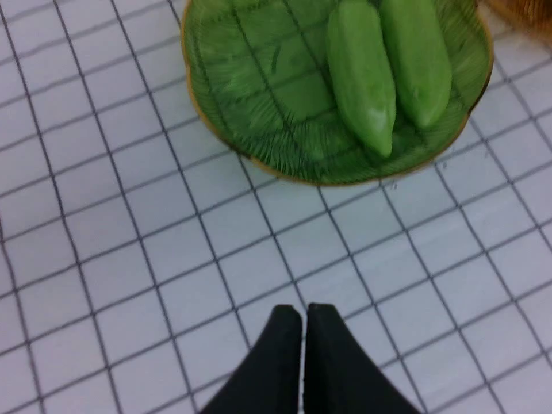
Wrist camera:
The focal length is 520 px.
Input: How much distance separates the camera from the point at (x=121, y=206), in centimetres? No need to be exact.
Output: around 42 centimetres
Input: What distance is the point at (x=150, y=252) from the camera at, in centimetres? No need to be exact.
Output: around 40 centimetres
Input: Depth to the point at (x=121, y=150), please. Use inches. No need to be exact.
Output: around 17 inches
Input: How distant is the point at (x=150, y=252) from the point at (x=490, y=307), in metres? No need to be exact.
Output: around 0.26 metres
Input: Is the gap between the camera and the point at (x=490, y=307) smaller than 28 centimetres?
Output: no
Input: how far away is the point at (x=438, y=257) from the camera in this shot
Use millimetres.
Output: around 397 millimetres
